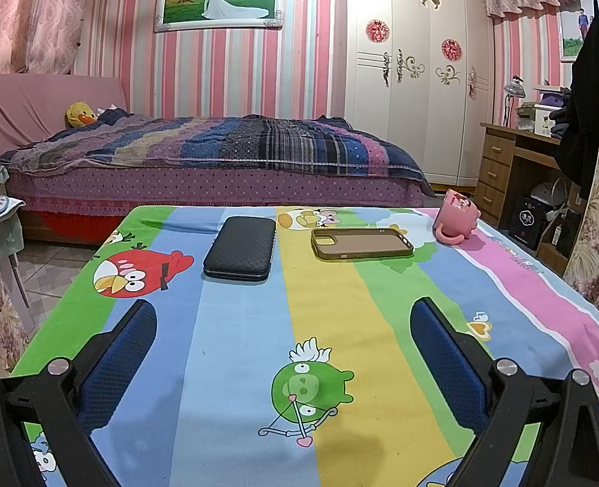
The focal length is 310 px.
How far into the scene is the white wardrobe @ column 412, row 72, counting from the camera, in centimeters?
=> 231.8 centimeters
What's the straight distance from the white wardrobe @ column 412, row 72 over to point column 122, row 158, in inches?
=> 95.5 inches
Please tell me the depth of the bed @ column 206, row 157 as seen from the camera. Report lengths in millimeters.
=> 1143 millimeters
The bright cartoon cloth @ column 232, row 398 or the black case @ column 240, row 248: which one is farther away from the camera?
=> the black case
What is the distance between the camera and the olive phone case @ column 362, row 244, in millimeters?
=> 461 millimeters
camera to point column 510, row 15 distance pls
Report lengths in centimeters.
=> 183.8 centimeters
